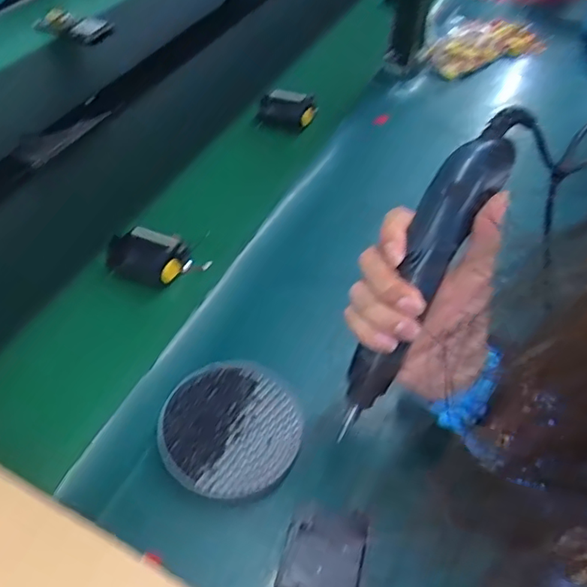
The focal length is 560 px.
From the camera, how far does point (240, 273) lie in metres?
0.621

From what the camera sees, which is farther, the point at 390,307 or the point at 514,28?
the point at 514,28

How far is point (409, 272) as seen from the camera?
36.2 centimetres

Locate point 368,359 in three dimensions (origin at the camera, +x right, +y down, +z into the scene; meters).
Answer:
(0.050, 0.045, 0.376)

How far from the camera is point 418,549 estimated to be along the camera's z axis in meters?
0.496

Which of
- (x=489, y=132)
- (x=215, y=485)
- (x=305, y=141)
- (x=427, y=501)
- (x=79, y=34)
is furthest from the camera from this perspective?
(x=79, y=34)

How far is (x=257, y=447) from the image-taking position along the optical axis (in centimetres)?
45.8

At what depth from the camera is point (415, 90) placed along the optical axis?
811 mm

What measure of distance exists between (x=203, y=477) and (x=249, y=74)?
977 mm

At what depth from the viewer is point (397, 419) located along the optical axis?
1.700 ft

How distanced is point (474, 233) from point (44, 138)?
0.578 meters

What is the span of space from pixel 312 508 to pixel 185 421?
12.4cm

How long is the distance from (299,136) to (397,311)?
1.554 feet

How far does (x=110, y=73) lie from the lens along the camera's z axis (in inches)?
39.59

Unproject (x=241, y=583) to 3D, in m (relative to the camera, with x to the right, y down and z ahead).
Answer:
(-0.038, 0.211, 0.407)

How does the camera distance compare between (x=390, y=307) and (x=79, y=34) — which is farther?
(x=79, y=34)

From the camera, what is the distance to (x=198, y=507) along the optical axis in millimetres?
437

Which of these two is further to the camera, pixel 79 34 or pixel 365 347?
pixel 79 34

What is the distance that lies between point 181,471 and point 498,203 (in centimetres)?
29.9

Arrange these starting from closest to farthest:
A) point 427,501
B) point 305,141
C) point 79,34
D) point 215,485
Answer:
point 215,485 < point 427,501 < point 305,141 < point 79,34

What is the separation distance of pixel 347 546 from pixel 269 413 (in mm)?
120

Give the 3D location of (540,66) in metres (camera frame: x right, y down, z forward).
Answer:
(0.371, -0.340, 0.838)

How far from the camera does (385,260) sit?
35.3 cm
